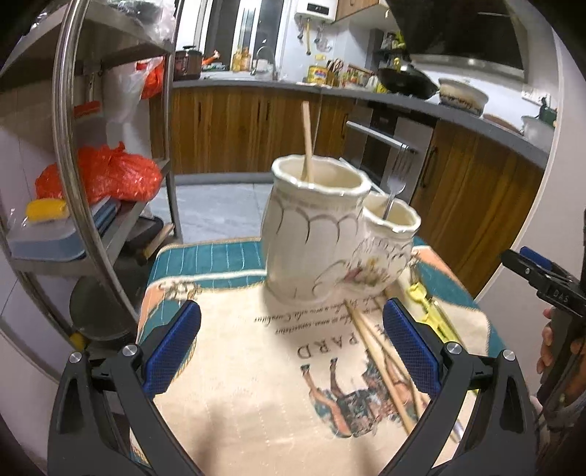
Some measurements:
Operator: Of the spot at pixel (224, 331) and the spot at pixel (177, 246), is the latter farther from the camera? (yes/no)
Robot: yes
Operator: Of the spot at pixel (156, 73) and the spot at pixel (144, 265), which lies nearer to the camera? Reply in plain English.
Robot: The nearer to the camera, of the spot at pixel (156, 73) and the spot at pixel (144, 265), is the spot at pixel (144, 265).
Operator: does the spot at pixel (330, 149) sit closer to the lens than the spot at pixel (274, 393) does
(yes/no)
Robot: no
Operator: How far does the spot at pixel (208, 335) lie from the point of view of this shot (centimetres)? Reply in plain English.
Robot: Measured from the camera, the spot at pixel (208, 335) is 18.2 centimetres away.
